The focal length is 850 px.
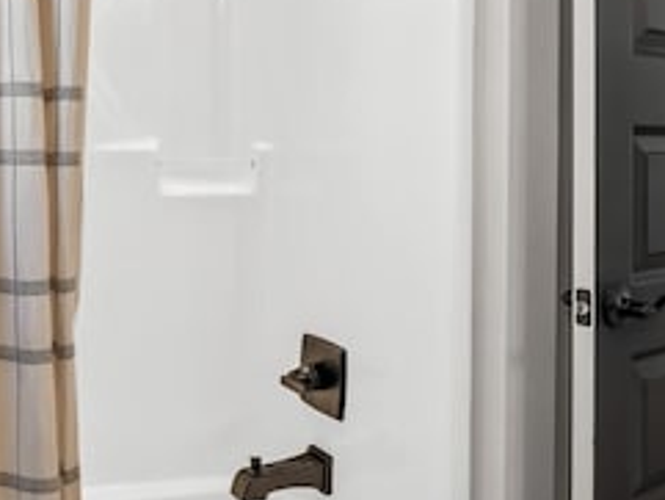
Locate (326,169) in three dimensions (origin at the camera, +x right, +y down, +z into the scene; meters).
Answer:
(-0.02, -0.18, 1.82)

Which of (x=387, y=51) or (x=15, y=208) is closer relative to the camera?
(x=15, y=208)

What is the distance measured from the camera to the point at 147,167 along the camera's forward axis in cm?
203

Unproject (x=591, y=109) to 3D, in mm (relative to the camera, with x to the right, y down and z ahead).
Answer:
(380, -213, 1283)

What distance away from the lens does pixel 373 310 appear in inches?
66.9

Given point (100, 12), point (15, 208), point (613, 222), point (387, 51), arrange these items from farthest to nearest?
point (100, 12), point (387, 51), point (613, 222), point (15, 208)

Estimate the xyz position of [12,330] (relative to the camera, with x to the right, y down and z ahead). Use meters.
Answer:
(-0.40, 0.10, 1.05)

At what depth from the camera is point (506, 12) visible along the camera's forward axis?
54.6 inches

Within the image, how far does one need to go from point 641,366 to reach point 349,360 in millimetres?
569

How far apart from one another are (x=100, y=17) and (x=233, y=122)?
42cm

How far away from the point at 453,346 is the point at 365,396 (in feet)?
1.00

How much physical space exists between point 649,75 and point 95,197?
122 centimetres

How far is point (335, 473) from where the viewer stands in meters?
1.82

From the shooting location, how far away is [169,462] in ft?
6.92

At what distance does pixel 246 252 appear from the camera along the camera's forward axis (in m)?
2.15

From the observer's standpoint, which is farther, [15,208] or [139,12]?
[139,12]

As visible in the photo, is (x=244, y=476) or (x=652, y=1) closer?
(x=652, y=1)

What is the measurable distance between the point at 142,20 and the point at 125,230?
511 millimetres

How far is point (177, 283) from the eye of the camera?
2102mm

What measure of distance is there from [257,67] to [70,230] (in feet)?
3.43

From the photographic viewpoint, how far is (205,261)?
2.13 meters

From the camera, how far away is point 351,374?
1766 mm

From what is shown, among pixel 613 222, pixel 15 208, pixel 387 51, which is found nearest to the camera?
pixel 15 208
